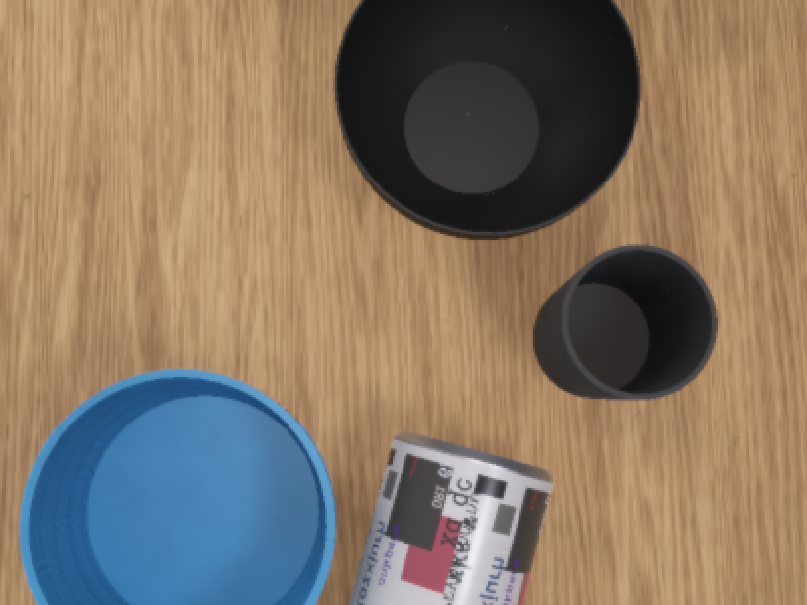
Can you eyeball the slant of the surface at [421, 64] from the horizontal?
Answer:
40°.
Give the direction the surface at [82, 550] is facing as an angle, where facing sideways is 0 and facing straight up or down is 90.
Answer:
11°.
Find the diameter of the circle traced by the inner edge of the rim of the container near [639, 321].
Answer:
59 mm.
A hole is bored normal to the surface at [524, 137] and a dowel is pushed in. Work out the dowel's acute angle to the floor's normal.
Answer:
0°.
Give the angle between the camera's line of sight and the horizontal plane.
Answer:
82°.
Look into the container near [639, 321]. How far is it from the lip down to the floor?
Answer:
76 mm.
